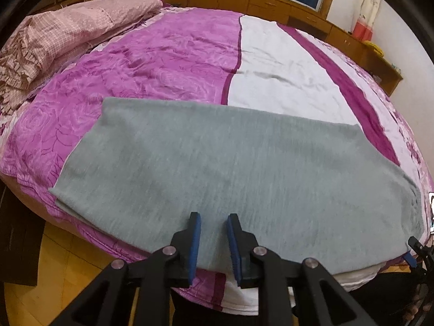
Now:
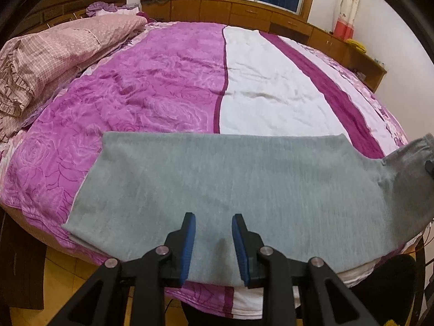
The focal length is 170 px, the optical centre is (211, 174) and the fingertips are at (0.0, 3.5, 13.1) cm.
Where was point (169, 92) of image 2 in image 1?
[178, 66]
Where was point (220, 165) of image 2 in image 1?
[225, 136]
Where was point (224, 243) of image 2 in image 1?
[221, 223]
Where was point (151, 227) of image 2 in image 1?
[140, 196]
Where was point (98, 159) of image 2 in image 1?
[95, 125]
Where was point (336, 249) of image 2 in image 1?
[345, 245]
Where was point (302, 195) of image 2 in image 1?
[312, 180]
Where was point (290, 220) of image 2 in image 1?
[298, 205]
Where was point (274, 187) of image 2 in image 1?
[282, 166]
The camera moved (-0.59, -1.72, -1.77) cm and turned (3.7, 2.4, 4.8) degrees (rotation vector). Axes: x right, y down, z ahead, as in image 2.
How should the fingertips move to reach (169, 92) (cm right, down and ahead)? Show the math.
Same point in image 1: (178, 66)
Lens distortion: too large to triangulate
Depth by eye ≈ 27.7 cm
Right of the camera ≈ -7.6 cm
Down from the camera ≈ -14.8 cm
Offset = (right, down, depth) - fingertips = (-7.6, -14.8, 27.7) - (0.0, 3.5, 13.1) = (-7.6, -18.3, 14.6) cm
Would closing now pinch that exact spot? no
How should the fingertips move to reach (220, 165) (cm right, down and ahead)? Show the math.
Same point in image 1: (225, 136)
Lens distortion: small
Without the rotation = (225, 136) rotated by (-3.7, -2.4, -4.8) degrees = (215, 147)
Shift in y = 147 - 165 = -18 px
Pixels from centre = 147 - 174 = -27 px
Depth = (focal length × move down - pixels from centre × move ahead) / shift = (170 × (-1.72) - (-27) × (-1.77)) / (-18) = (-292.4 - 47.79) / (-18) = -340.19 / (-18) = 18.9 cm
Right of the camera = (x - centre x) × depth / focal length = (220 - 211) × 18.9 / 170 = 1.0 cm
Down from the camera = (y - centre y) × depth / focal length = (165 - 174) × 18.9 / 170 = -1.0 cm
Offset = (right, down, depth) - fingertips = (1.0, -1.0, 18.9) - (0.0, 3.5, 13.1) = (1.0, -4.5, 5.8) cm
Would closing now pinch that exact spot? no
